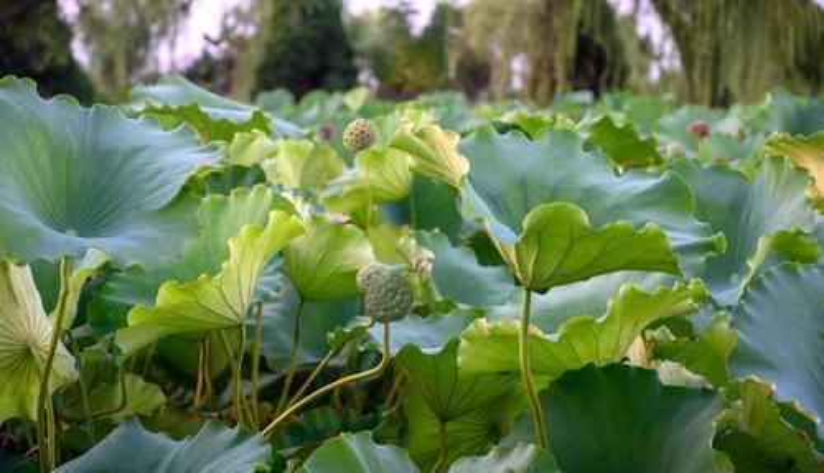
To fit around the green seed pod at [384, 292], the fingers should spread 0.10 meters.
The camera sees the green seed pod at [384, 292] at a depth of 2.54 meters.
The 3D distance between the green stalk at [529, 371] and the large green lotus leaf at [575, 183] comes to 0.39 meters.
